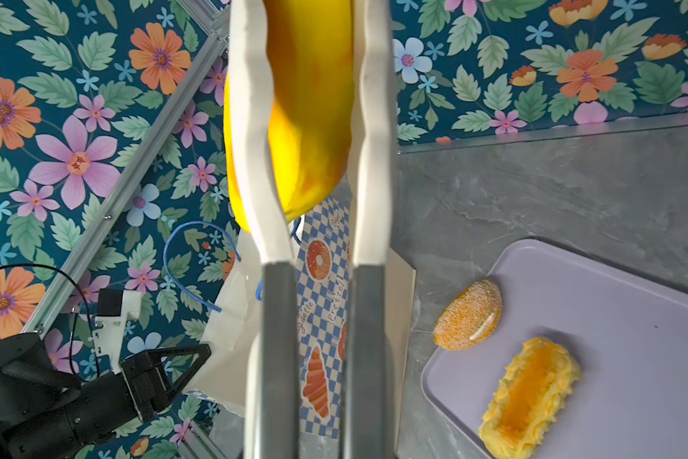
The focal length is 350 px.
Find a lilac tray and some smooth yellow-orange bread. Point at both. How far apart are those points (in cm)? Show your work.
Lilac tray: at (669, 430), depth: about 35.1 cm
Smooth yellow-orange bread: at (541, 372), depth: about 40.3 cm
Offset across the image: about 10.3 cm
Depth offset = 40.3 - 35.1 = 5.2 cm
Straight-line distance = sqrt(offset across the image^2 + depth offset^2) = sqrt(10.3^2 + 5.2^2) = 11.5 cm
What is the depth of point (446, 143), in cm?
73.0
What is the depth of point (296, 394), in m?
0.067
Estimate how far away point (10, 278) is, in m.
0.577
